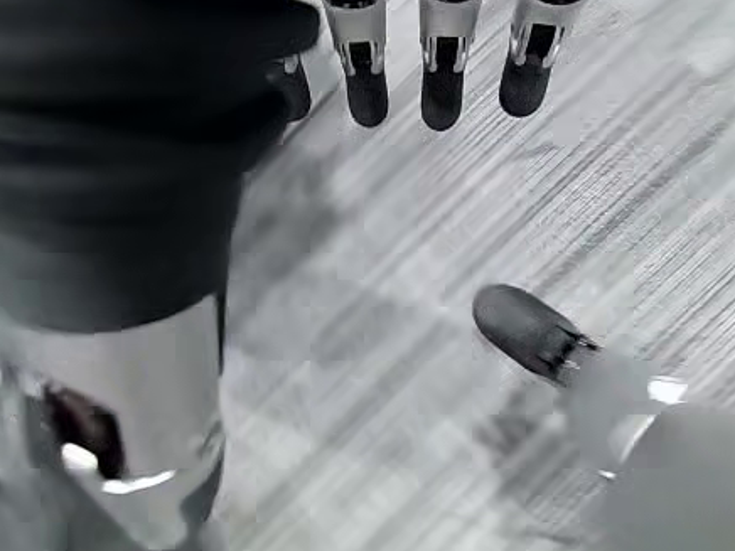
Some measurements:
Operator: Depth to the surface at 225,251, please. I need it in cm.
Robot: About 7.7 centimetres.
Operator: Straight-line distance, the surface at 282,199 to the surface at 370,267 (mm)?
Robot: About 128 millimetres.
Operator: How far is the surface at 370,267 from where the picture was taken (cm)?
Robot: About 56.9 centimetres.
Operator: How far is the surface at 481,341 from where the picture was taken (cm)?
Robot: About 54.0 centimetres.
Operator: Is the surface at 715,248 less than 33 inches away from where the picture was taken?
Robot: Yes.
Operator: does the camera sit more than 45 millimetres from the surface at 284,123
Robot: Yes.
